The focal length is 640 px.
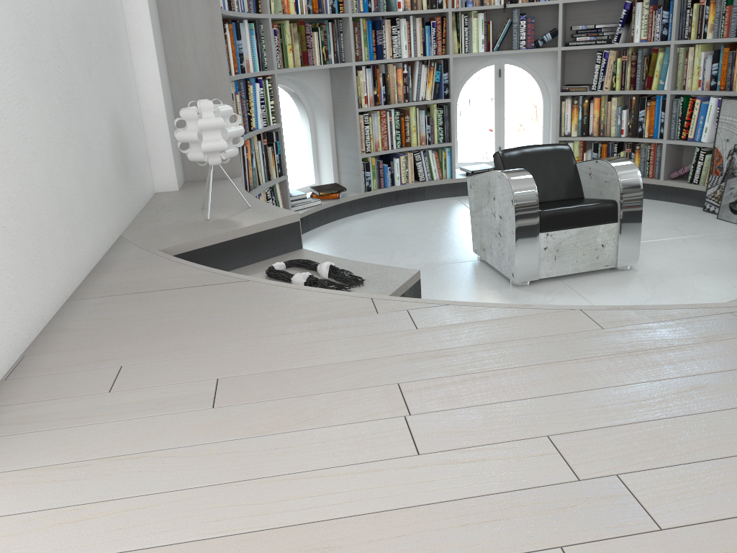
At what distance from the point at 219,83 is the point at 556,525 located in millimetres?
3325

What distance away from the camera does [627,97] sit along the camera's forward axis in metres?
5.63

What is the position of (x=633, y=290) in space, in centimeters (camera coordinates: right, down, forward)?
(149, 19, 359)

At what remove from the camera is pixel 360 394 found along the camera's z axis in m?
1.37

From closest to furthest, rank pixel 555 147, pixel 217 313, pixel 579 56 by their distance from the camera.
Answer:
pixel 217 313
pixel 555 147
pixel 579 56

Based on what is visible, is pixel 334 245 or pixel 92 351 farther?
pixel 334 245

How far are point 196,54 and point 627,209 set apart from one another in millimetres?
2665

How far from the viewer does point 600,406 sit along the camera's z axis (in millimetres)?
1263

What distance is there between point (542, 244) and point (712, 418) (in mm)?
2541

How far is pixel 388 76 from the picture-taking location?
5508mm

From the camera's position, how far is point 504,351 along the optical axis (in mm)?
1513

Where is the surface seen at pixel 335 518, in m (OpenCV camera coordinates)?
(-0.05, 0.41, 1.02)

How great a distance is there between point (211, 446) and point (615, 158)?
10.9ft

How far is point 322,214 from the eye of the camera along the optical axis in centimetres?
533

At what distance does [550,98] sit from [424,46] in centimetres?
135

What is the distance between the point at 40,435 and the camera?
130cm

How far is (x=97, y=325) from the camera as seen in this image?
1.83 m

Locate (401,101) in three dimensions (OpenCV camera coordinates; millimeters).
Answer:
(289, -1379, 5636)

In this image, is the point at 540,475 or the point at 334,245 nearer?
the point at 540,475

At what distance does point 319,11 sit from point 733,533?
4.80 m

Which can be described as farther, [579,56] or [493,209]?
[579,56]

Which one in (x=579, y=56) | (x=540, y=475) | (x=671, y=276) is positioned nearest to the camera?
(x=540, y=475)

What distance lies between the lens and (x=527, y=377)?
1.39 m
